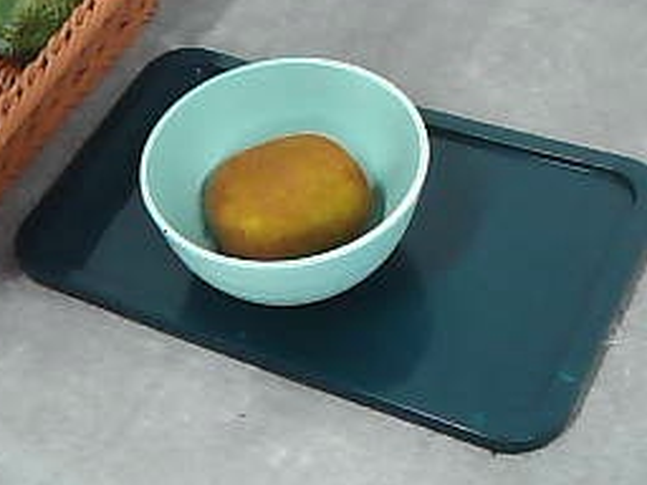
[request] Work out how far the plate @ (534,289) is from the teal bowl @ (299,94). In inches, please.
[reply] Best guess: 5.3 in.
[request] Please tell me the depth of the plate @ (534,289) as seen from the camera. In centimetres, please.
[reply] Looks like 48.9 cm.
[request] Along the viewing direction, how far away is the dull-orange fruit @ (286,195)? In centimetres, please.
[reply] The depth is 47.4 cm.
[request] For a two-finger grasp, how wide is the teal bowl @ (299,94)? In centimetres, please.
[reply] My estimate is 11.8 cm.
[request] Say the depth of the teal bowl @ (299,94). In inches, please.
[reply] About 20.0 in from the camera.
